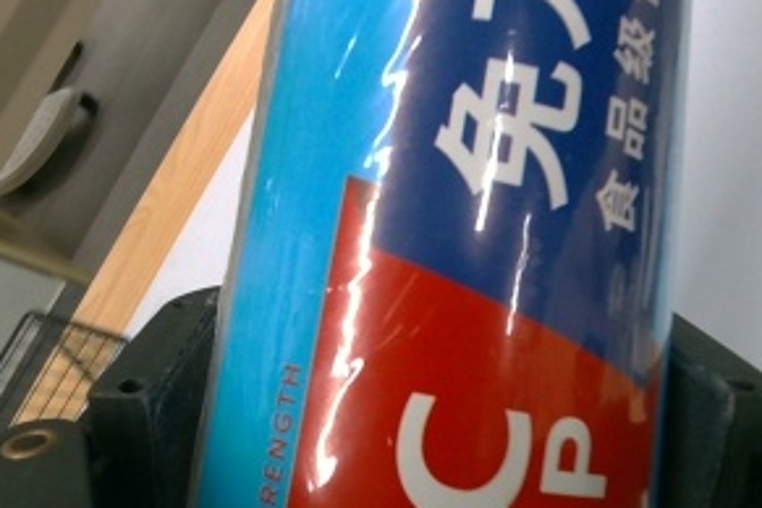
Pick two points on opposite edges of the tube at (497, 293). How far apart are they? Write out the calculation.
True size ≈ 5.2 cm
Endpoints: (234, 278), (666, 304)
Size in pixels = √((666 − 234)² + (304 − 278)²) = 433 px
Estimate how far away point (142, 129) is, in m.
1.42
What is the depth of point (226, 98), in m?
0.46
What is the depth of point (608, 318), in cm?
6.3
